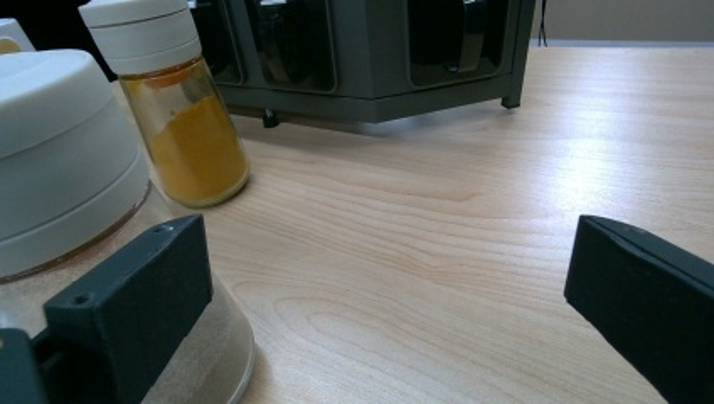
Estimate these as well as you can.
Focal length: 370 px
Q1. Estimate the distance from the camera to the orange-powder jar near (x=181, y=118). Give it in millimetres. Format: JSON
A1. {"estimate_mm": 194}

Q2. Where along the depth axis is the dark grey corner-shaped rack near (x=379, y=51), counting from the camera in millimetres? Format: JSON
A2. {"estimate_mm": 220}

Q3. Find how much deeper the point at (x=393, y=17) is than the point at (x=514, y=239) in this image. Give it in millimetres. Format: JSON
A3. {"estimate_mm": 42}

